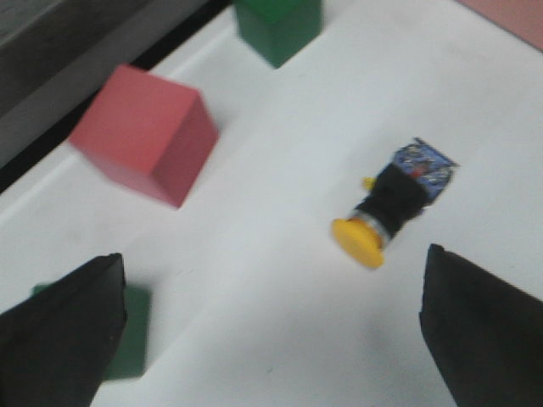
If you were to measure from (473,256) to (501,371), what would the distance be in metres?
0.207

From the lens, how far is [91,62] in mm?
291

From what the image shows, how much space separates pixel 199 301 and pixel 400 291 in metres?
0.126

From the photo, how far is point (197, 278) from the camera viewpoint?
0.272m

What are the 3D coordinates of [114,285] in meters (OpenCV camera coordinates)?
(-0.034, 0.022, 0.091)

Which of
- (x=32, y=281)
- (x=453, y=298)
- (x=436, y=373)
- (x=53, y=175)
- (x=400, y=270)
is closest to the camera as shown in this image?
(x=453, y=298)

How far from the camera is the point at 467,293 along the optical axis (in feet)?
0.266

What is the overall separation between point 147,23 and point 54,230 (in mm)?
161

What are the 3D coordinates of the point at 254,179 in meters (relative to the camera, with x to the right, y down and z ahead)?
(-0.012, -0.004, 0.294)

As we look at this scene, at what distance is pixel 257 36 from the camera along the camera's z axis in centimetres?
31.2

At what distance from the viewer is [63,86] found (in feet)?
0.958

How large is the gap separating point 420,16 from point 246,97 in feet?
0.498

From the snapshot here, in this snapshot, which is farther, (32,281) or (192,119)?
(32,281)

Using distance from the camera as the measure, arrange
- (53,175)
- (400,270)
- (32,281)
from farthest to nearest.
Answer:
(53,175)
(32,281)
(400,270)

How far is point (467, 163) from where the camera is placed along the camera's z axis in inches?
11.10

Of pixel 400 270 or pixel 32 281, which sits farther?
pixel 32 281

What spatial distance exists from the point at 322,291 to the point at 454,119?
0.152 meters

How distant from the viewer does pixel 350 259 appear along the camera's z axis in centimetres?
26.7

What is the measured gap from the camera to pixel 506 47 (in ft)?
1.020

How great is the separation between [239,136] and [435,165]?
13.7 cm

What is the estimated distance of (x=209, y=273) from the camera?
0.273 m

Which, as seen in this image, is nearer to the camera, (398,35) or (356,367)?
(356,367)

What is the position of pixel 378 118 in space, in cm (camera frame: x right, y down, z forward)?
(7.7, -4.8, 30.2)
